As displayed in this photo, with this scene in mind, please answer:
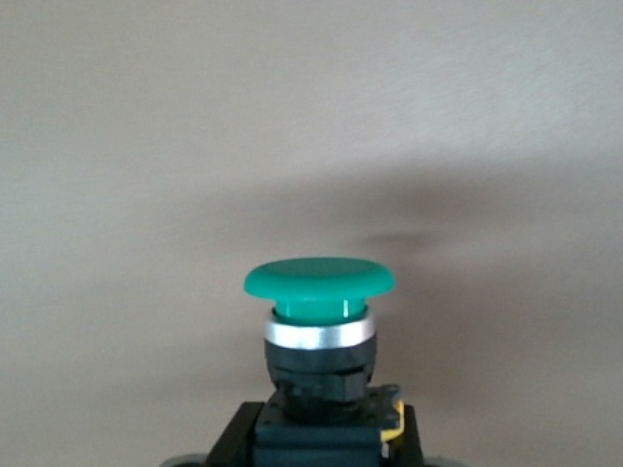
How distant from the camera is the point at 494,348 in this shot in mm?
247

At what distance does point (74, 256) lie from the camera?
0.29 meters

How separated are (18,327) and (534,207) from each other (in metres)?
0.28

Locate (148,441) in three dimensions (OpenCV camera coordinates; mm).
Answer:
(-89, 115, 298)

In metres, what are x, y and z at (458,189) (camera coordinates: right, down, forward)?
(0.068, -0.020, 0.241)

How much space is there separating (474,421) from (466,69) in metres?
0.17

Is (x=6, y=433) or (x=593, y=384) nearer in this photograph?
(x=593, y=384)

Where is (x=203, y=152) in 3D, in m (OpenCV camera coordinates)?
(-0.052, -0.040, 0.267)

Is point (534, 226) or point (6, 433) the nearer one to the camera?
point (534, 226)

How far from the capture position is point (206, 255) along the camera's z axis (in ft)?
0.90

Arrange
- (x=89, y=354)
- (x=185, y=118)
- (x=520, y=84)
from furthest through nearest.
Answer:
(x=89, y=354) > (x=185, y=118) > (x=520, y=84)

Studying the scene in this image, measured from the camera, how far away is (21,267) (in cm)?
30.0

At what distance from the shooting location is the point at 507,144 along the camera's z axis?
233mm

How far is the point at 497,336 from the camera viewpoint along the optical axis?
0.807 feet

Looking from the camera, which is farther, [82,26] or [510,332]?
[82,26]

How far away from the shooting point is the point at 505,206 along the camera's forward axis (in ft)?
0.78

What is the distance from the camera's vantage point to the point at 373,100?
0.803ft

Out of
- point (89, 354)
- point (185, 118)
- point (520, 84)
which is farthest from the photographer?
point (89, 354)

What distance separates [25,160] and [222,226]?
0.365ft

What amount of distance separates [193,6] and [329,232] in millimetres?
125

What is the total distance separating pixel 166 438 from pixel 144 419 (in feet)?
0.05

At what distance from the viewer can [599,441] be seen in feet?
0.79

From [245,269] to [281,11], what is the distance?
0.407 feet
